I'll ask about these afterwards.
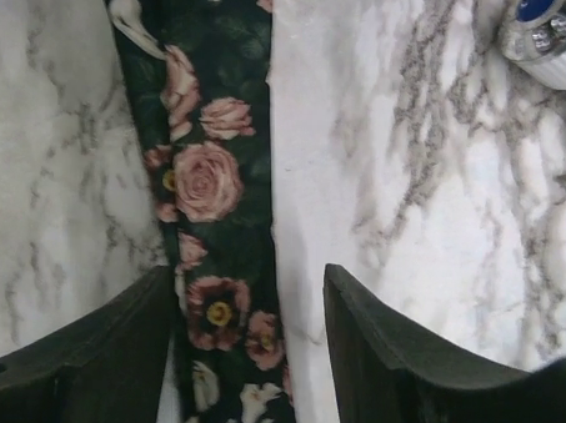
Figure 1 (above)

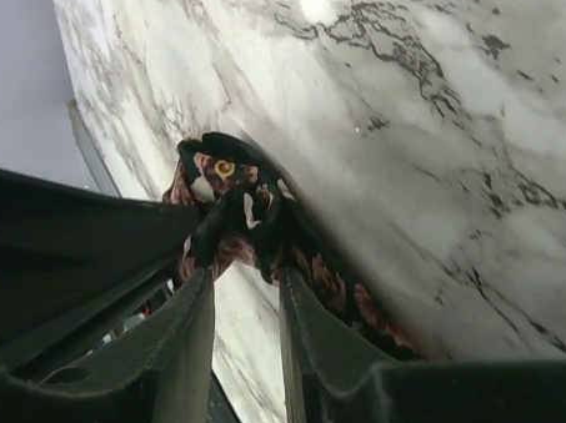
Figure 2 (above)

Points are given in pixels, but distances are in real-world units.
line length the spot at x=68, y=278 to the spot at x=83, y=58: 36.4 cm.
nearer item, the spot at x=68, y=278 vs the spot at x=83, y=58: The spot at x=68, y=278.
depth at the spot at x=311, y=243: 15.4 cm.
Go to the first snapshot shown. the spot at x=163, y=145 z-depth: 14.1 cm.
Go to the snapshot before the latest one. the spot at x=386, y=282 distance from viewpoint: 18.0 cm.
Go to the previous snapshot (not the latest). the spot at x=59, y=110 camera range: 14.2 cm.
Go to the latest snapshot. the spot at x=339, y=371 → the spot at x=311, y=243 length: 8.2 cm.
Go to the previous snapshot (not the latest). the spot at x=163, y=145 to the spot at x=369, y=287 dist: 8.8 cm.
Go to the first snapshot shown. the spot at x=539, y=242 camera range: 20.3 cm.
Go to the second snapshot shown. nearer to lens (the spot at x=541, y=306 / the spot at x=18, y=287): The spot at x=541, y=306.
